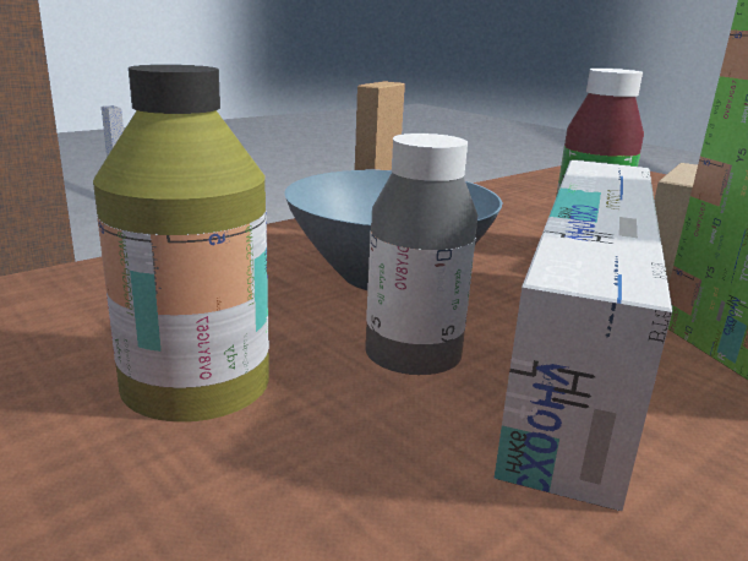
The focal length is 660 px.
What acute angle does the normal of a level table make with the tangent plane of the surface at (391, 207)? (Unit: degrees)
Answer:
26°
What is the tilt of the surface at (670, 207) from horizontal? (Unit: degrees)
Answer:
90°
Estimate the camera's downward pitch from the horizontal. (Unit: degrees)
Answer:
22°
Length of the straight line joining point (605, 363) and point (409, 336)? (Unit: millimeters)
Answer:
98 mm
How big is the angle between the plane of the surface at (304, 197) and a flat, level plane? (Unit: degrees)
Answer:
62°
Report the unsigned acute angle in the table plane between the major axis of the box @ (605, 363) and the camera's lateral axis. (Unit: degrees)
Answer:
71°
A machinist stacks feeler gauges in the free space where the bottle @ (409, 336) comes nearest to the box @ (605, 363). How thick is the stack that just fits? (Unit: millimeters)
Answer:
28 mm
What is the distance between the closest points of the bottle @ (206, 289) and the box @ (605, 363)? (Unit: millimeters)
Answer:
96 mm
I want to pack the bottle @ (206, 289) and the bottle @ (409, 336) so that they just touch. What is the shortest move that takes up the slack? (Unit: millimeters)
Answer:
46 mm
